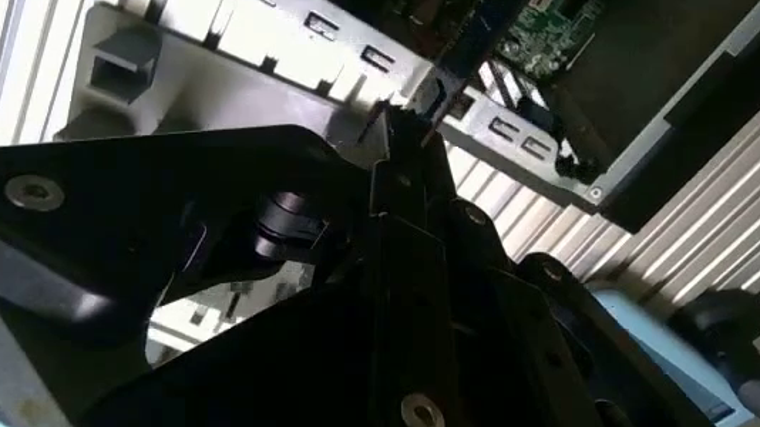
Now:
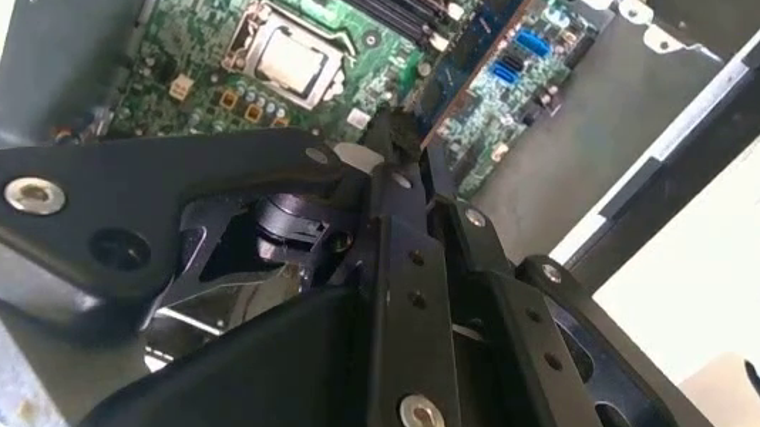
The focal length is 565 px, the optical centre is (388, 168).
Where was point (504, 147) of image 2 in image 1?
out of view
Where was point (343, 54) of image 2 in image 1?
out of view
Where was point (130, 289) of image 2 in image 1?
on the gripper
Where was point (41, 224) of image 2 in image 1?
on the gripper
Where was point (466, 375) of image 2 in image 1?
on the gripper
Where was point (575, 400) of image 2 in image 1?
on the gripper
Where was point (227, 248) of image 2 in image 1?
on the gripper
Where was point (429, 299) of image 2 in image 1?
on the gripper
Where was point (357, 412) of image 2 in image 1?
on the gripper
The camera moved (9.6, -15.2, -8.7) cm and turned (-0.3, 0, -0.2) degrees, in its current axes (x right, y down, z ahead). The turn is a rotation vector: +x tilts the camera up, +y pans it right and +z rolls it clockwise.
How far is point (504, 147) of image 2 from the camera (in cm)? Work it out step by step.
Match in image 1: out of view, so can't triangulate
Depth by eye: about 38.4 cm
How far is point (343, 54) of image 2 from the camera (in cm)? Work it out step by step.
Match in image 1: out of view, so can't triangulate
Depth by eye: about 35.5 cm
